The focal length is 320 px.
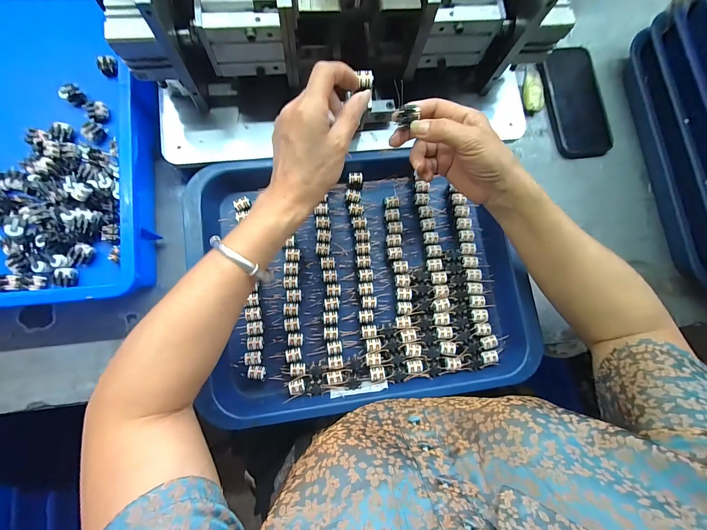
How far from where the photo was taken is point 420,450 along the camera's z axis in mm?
243

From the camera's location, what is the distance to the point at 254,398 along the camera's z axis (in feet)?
1.164

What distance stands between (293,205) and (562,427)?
0.849ft

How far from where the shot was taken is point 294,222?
0.268 metres

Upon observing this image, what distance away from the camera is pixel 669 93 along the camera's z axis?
417 mm

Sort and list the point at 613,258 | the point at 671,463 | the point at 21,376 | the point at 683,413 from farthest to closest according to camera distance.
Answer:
the point at 21,376
the point at 613,258
the point at 683,413
the point at 671,463

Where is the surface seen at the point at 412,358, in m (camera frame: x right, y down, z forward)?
(0.069, 0.108, 0.368)

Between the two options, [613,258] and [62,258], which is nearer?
[613,258]

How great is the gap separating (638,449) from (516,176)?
221mm

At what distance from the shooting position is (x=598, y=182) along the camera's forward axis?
1.511 feet

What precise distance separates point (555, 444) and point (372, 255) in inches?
10.27

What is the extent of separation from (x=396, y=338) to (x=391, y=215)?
149mm

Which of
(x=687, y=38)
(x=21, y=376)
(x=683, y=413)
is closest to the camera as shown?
(x=683, y=413)

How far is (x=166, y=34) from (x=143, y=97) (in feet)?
0.393

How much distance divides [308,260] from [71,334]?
289 millimetres

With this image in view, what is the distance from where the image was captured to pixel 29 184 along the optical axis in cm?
35.8

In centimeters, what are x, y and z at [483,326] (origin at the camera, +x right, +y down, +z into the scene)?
(15.5, 7.3, 37.9)

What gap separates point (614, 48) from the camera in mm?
496

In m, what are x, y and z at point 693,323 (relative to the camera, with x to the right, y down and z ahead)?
(0.459, 0.079, 0.430)

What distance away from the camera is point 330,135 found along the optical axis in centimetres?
26.1

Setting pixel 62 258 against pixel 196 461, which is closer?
pixel 196 461

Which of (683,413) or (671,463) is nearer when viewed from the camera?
(671,463)

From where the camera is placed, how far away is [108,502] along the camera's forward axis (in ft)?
0.628
